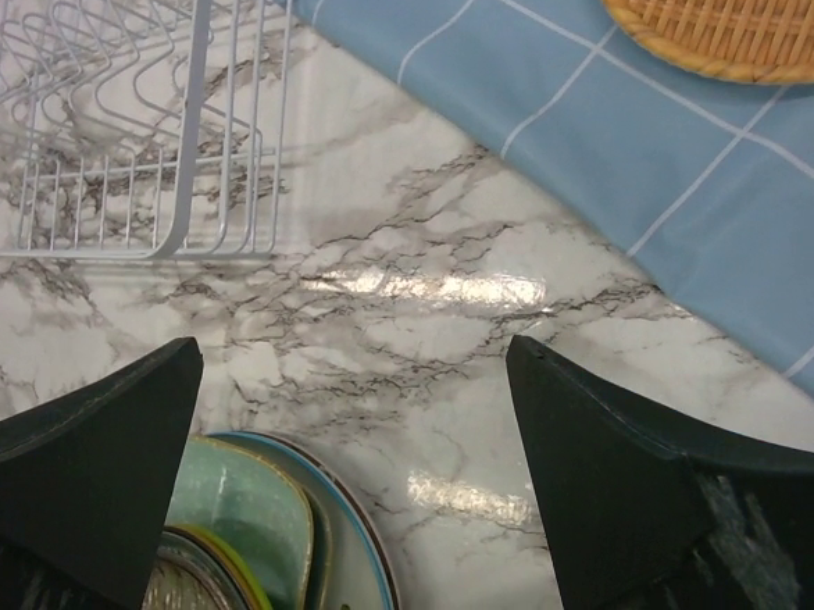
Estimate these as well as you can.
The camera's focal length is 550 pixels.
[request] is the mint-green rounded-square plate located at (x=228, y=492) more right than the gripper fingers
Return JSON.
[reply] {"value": false}
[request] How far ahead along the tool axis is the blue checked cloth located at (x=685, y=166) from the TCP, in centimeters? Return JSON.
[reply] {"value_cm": 12.4}
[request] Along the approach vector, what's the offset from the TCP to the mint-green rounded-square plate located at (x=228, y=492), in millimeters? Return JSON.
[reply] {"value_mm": 24}
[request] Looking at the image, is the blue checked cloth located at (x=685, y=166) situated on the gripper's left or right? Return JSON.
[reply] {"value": "right"}
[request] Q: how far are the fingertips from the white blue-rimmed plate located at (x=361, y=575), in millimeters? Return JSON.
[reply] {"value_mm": 203}
